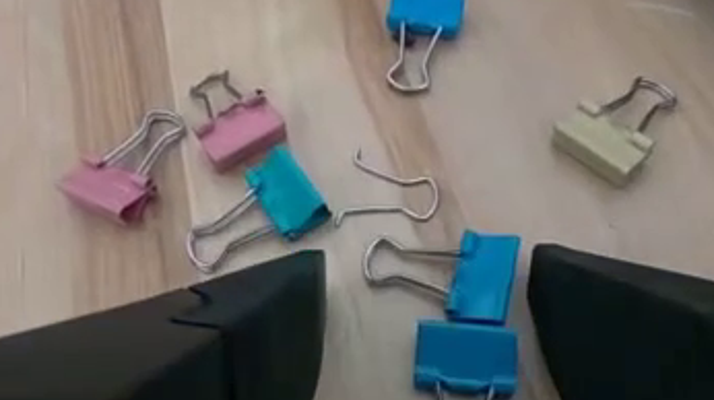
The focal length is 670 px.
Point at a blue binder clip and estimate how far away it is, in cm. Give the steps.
Position in the image: (285, 192)
Edges: (190, 260), (309, 177)
Apparent span = sqrt((309 - 190)**2 + (260 - 177)**2) = 145 px
Real span ~ 2.6 cm
Distance = focal length * real span / apparent span = 670 * 2.6 / 145 = 12.0 cm
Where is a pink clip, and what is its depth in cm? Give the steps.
Position in the image: (244, 130)
Edges: (197, 134), (265, 98)
Apparent span = sqrt((265 - 197)**2 + (134 - 98)**2) = 77 px
Real span ~ 1.5 cm
Distance = focal length * real span / apparent span = 670 * 1.5 / 77 = 13.1 cm
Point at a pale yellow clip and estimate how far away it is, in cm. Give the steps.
Position in the image: (611, 147)
Edges: (587, 101), (653, 144)
Apparent span = sqrt((653 - 587)**2 + (144 - 101)**2) = 79 px
Real span ~ 1.5 cm
Distance = focal length * real span / apparent span = 670 * 1.5 / 79 = 12.7 cm
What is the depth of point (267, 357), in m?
0.07
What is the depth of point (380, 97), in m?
0.13
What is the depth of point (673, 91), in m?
0.13
